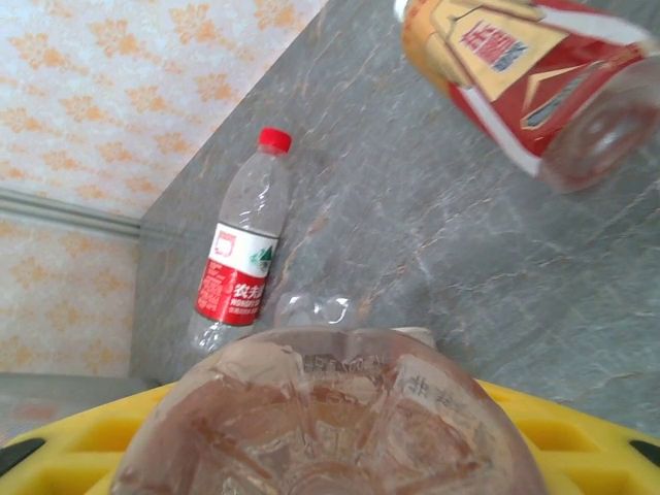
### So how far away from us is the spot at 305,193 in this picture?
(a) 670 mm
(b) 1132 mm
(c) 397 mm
c

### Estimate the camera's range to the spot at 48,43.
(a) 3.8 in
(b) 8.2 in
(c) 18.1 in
c

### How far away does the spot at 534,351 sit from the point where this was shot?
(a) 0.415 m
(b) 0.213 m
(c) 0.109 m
b

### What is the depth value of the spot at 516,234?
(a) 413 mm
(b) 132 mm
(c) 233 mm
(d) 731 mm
c

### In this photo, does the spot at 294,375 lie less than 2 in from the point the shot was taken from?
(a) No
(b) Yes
a

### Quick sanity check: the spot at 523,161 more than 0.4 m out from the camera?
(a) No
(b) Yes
a

